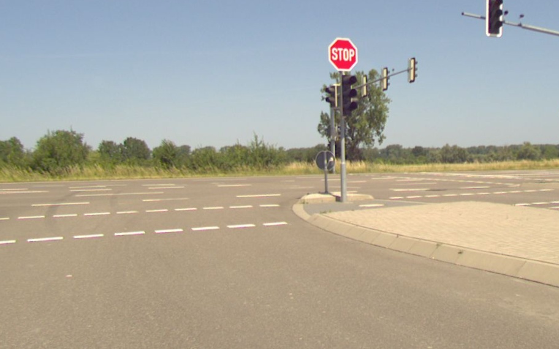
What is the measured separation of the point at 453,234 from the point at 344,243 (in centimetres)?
171

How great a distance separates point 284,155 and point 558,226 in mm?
34582

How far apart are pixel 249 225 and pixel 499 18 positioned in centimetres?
1189

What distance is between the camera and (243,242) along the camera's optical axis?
9.78m

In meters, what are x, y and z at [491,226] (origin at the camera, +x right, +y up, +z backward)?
(3.24, -0.78, -9.13)

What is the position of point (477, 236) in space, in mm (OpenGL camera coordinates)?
(2750, -841, -8339)

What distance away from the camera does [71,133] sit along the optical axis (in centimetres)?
3903

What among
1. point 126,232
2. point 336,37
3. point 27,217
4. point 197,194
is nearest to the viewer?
point 126,232

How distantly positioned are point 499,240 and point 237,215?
7.56m

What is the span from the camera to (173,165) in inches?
1611

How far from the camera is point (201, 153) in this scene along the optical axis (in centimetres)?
4164

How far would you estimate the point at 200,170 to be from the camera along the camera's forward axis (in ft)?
133

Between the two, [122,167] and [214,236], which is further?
[122,167]

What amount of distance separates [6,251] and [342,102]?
3325 centimetres

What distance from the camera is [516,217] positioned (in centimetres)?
1022

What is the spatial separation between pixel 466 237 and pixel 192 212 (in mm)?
8279

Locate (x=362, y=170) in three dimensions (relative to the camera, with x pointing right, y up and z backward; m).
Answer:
(6.03, 0.29, -43.52)

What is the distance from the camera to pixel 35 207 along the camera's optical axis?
17.9 meters

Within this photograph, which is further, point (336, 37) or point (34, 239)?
point (336, 37)

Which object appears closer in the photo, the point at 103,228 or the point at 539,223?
the point at 539,223

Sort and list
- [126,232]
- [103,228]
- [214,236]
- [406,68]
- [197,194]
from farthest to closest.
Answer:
[406,68] → [197,194] → [103,228] → [126,232] → [214,236]

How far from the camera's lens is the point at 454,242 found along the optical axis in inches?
311

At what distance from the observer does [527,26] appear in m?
19.8
